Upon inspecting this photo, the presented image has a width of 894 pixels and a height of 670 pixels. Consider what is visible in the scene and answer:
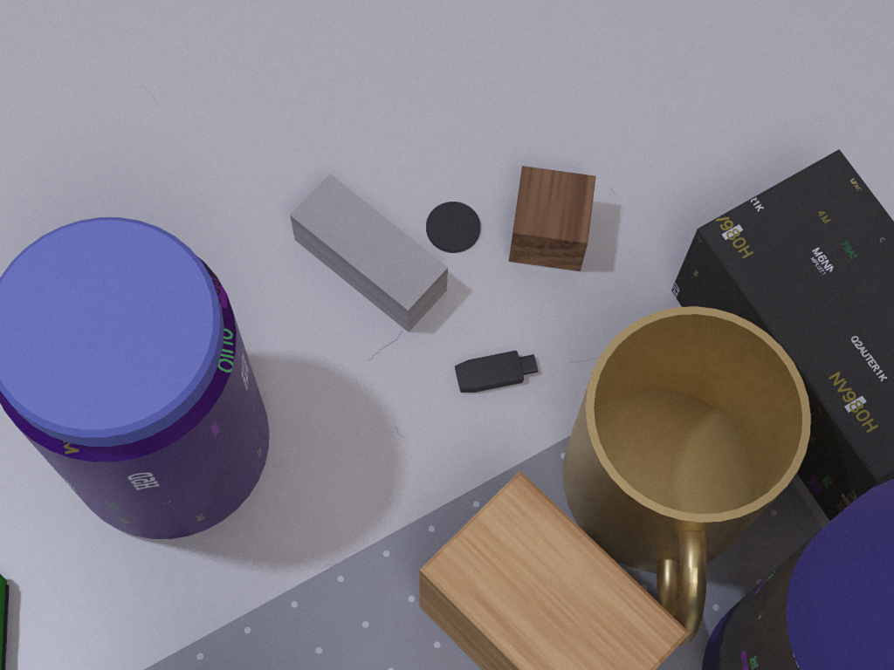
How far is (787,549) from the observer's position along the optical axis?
2.067ft

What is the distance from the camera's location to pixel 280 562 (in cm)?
62.5

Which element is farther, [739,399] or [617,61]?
[617,61]

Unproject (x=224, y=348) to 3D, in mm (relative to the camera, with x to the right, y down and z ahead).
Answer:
(-76, 5, 518)

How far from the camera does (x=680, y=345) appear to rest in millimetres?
597

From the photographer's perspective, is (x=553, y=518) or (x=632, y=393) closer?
(x=553, y=518)

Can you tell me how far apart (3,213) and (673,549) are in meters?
0.329

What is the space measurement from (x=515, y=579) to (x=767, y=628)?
9.3cm

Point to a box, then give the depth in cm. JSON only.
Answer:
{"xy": [816, 310], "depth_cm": 59.2}

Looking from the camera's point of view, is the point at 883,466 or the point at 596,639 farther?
the point at 883,466

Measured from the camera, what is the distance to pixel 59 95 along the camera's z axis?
69.7 cm

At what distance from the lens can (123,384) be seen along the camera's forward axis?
49.5 centimetres

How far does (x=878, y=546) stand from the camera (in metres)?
0.417

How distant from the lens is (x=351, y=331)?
660 millimetres

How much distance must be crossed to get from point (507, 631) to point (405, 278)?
0.557 ft

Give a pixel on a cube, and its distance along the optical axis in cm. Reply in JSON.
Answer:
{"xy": [552, 218], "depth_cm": 64.5}

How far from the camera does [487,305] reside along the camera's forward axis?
26.19 inches

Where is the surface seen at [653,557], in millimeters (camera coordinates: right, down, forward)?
(81, 88, 599)

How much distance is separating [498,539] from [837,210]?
0.639 feet
